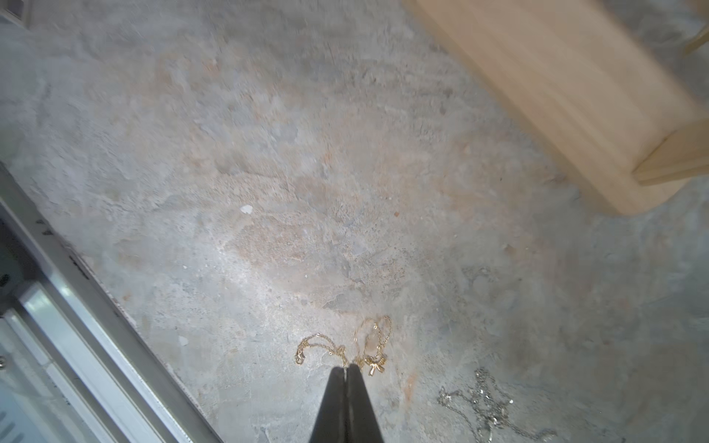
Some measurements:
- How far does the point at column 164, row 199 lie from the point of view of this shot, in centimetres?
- Looks like 20.4 cm.
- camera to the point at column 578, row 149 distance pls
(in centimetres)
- Estimated at 17.5 cm.
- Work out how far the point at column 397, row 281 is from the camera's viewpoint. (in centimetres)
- 19.2 cm, roughly.
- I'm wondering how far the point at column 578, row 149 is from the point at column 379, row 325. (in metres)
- Best guess: 0.184 m.
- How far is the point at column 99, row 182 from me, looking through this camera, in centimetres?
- Close to 20.8 cm.
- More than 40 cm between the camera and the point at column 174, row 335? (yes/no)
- No
